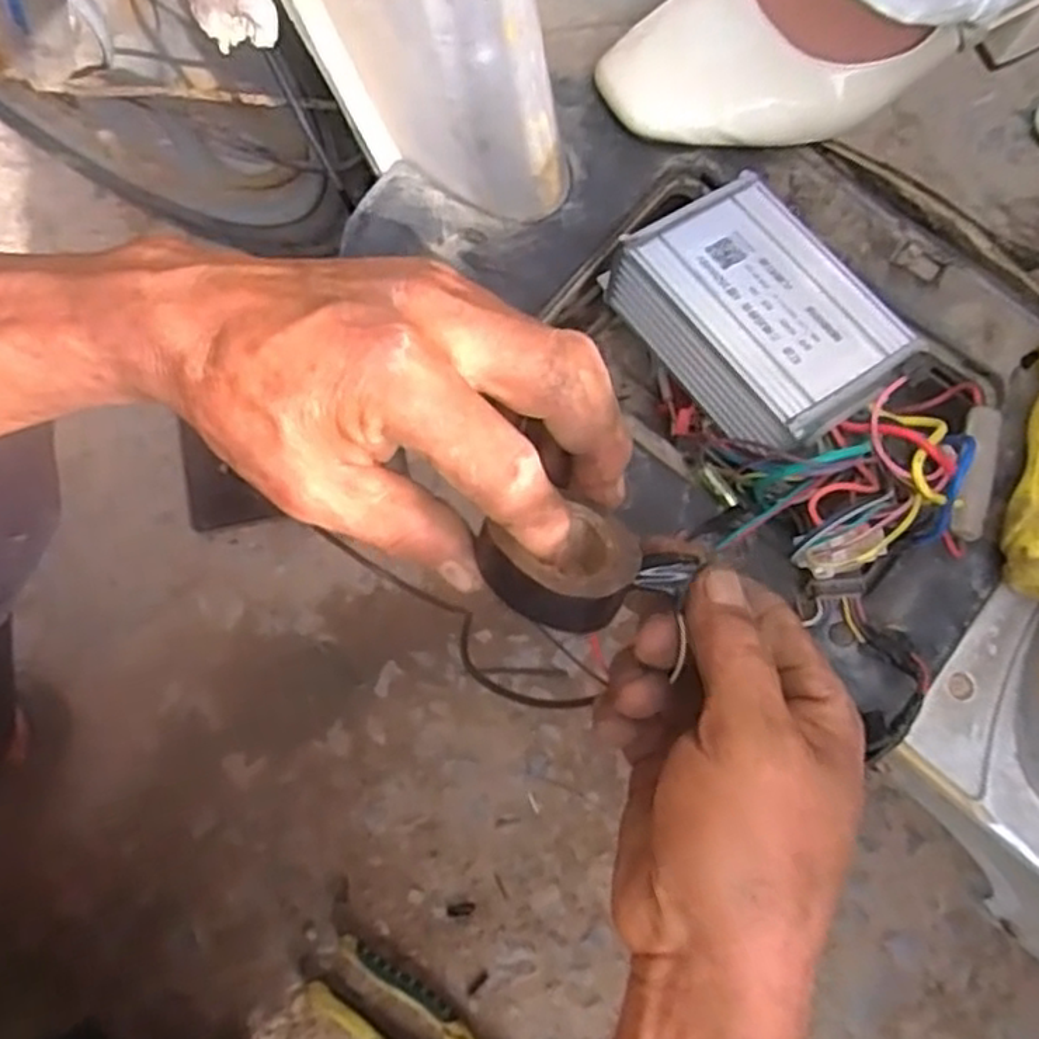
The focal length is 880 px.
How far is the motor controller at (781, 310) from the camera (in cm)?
33.7
